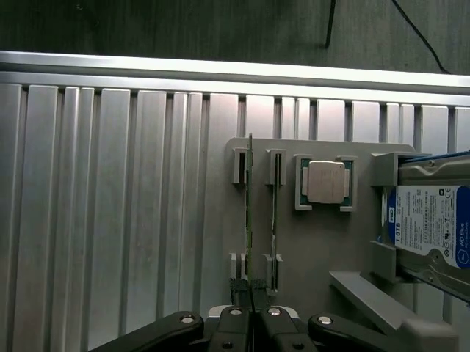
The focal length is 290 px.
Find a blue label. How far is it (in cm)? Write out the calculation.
Location: (463, 210)
Endpoints: (462, 186), (462, 268)
Size in the image = 268 - 186 = 82 px
Physical size ~ 5.7 cm
Distance = focal length * physical size / size in the image = 290 * 5.7 / 82 = 20.2 cm
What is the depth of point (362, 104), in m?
0.324
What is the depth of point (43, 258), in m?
0.308
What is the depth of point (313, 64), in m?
1.192
